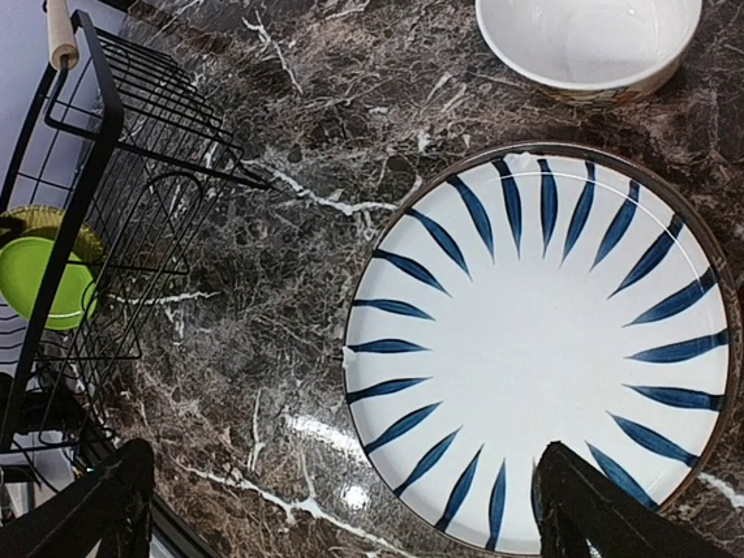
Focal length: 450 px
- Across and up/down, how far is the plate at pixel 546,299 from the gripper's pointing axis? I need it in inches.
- Right by 3.8 in; down by 0.9 in.
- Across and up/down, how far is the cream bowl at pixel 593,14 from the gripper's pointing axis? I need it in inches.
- Right by 5.6 in; up by 4.7 in.
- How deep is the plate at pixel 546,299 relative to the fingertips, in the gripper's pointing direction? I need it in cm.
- Approx. 10.9 cm.
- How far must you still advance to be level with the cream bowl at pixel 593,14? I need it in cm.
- Approx. 18.3 cm.
